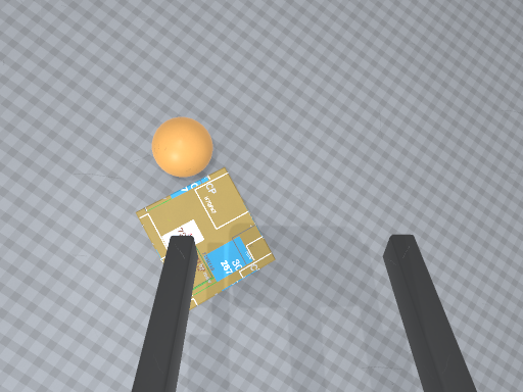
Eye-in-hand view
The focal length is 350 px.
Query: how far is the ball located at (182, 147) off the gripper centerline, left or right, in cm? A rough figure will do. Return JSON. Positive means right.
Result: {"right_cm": -6}
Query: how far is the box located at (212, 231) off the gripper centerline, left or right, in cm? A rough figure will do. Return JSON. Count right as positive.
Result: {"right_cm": -4}
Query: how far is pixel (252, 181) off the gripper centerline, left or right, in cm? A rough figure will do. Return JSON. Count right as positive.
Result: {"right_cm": -2}
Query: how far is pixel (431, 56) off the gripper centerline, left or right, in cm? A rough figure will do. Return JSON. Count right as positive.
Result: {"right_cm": 13}
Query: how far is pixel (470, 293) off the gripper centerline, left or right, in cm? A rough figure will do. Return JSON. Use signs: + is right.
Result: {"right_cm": 15}
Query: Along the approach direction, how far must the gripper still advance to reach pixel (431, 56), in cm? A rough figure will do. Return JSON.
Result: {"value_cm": 21}
